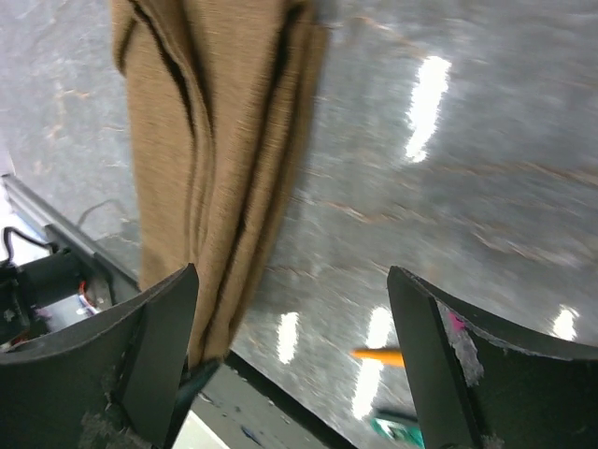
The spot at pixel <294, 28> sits 16.7 cm from the camera.
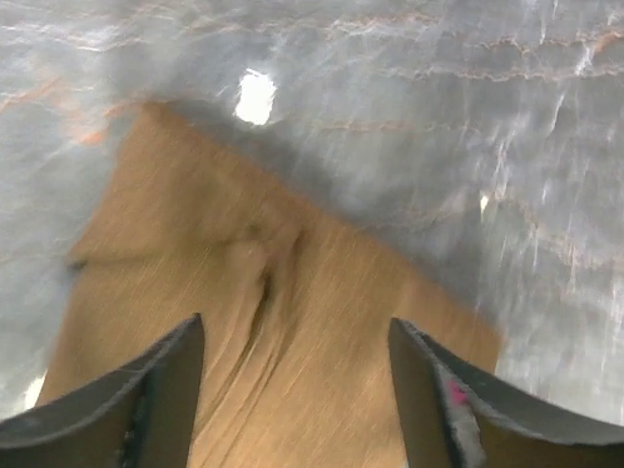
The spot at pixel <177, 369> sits 11.5 cm from the camera.
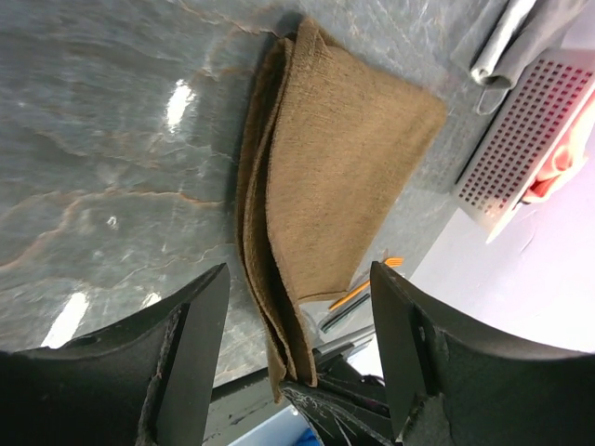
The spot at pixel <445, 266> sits 87.4 cm from the camera.
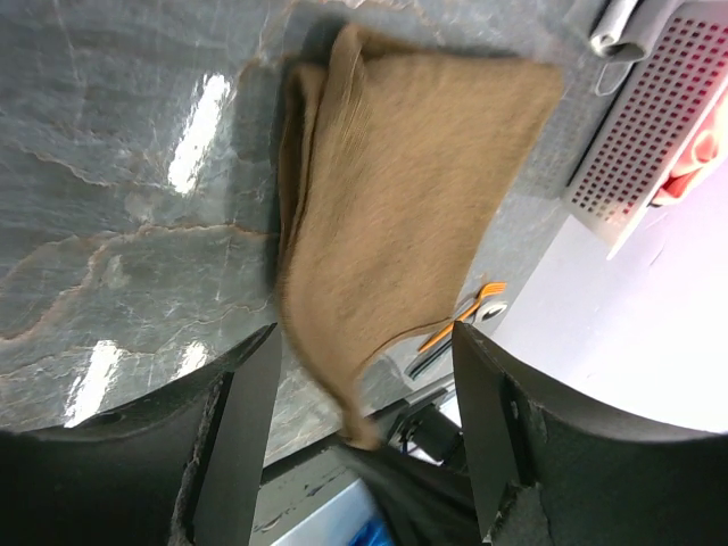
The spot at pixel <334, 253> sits 23.4 cm from the camera.
